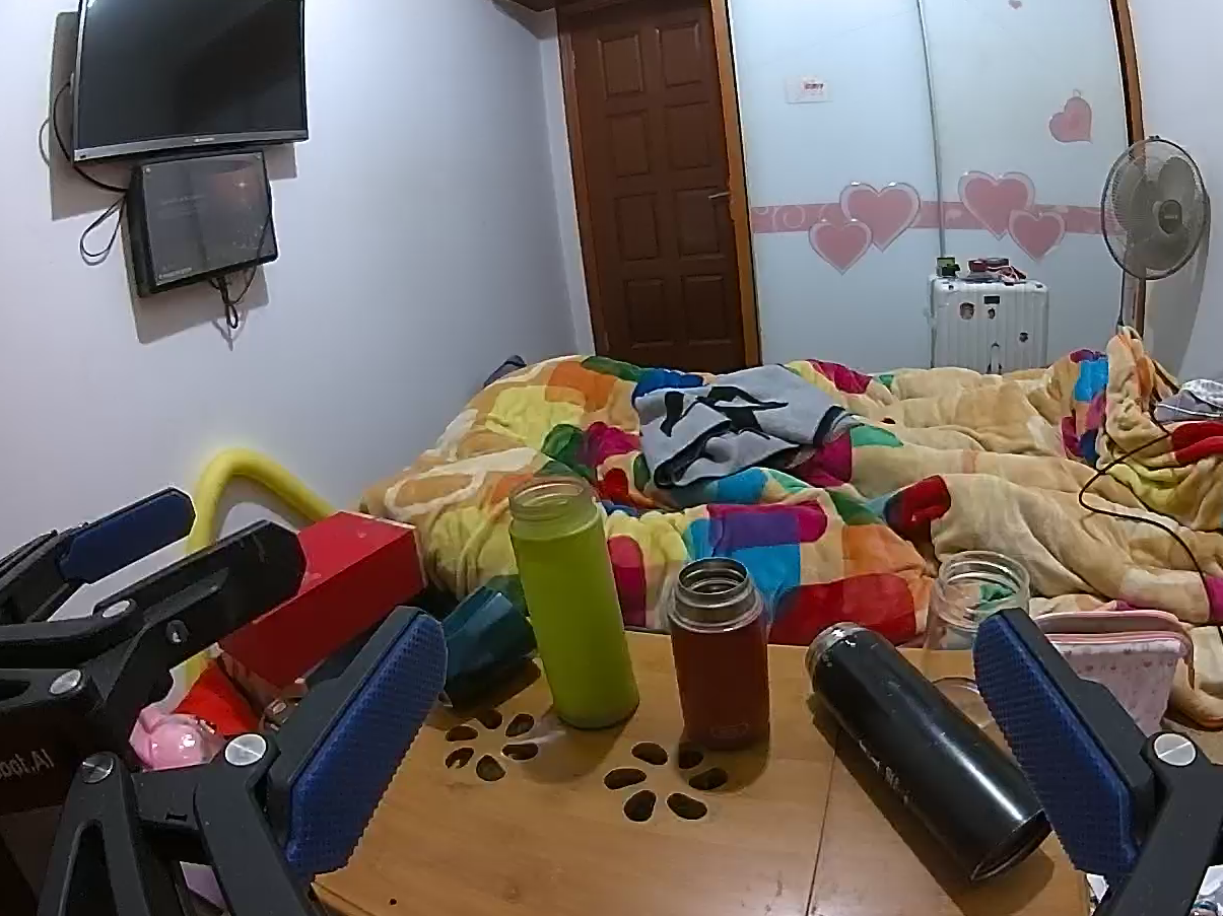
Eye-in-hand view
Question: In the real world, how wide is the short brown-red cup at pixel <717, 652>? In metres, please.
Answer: 0.058 m

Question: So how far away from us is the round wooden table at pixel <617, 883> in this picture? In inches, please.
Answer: 11.6 in

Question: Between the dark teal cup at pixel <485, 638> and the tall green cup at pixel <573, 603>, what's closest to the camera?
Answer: the tall green cup

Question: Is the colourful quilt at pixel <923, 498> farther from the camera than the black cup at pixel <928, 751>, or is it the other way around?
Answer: the colourful quilt

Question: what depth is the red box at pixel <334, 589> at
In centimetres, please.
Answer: 62.7 cm

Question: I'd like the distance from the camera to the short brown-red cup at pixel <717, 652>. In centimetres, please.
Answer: 36.3 cm

